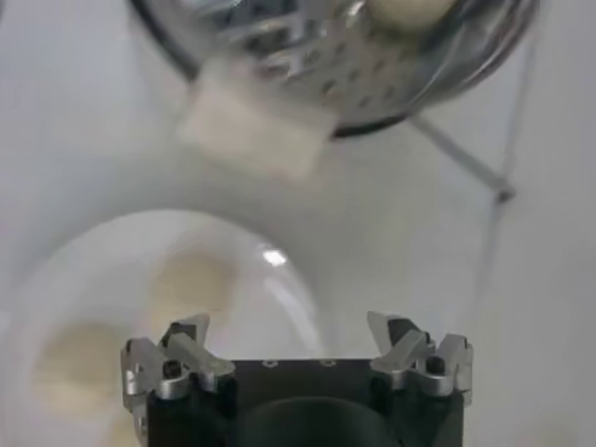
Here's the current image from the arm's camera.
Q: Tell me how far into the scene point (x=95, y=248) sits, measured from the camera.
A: 361 mm
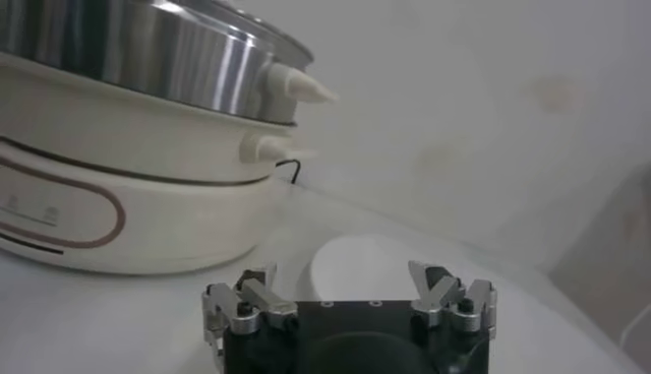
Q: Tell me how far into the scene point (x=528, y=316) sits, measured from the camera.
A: 380 mm
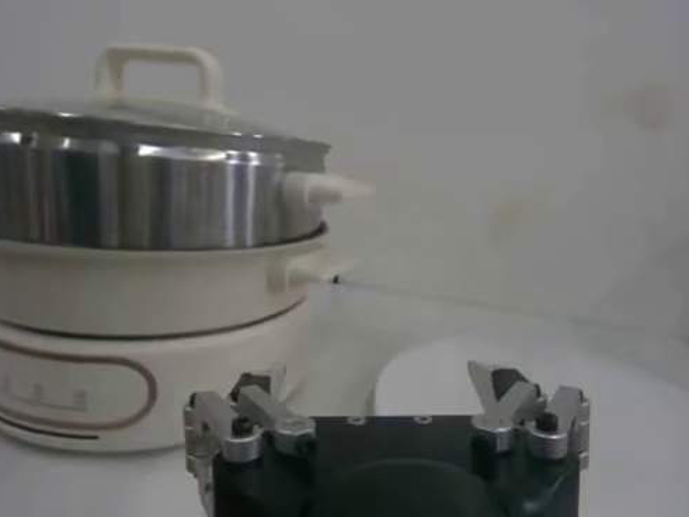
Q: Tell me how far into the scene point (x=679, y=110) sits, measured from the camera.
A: 592 mm
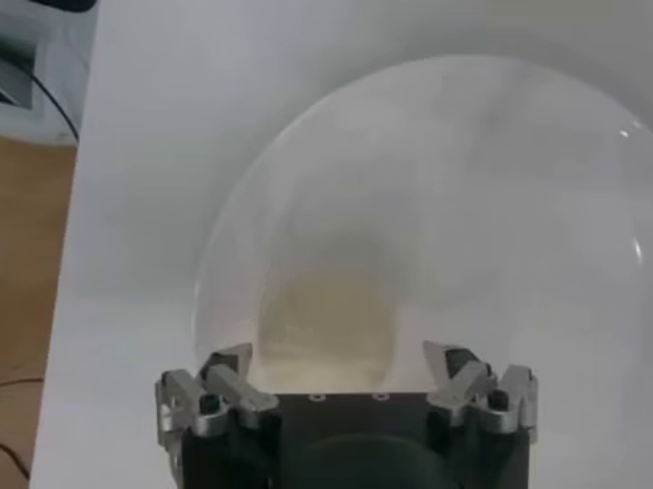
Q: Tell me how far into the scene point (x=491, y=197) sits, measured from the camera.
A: 258 mm
